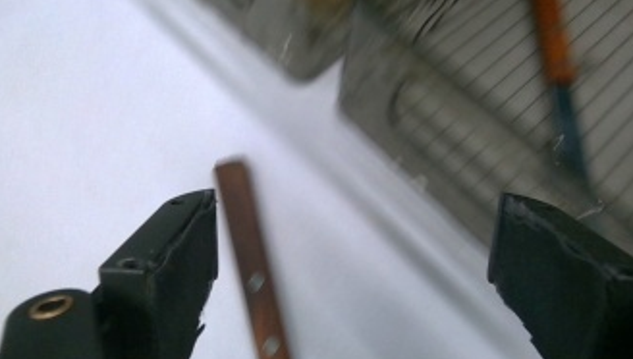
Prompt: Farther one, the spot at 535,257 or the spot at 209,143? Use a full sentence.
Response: Looking at the spot at 535,257 and the spot at 209,143, the one further back is the spot at 209,143.

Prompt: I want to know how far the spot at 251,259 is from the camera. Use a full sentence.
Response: As far as I can tell, the spot at 251,259 is 7.1 inches from the camera.

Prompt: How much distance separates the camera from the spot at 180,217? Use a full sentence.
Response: In this image, the depth of the spot at 180,217 is roughly 3.3 inches.

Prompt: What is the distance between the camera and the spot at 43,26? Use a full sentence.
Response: The camera sees the spot at 43,26 at a depth of 9.6 inches.

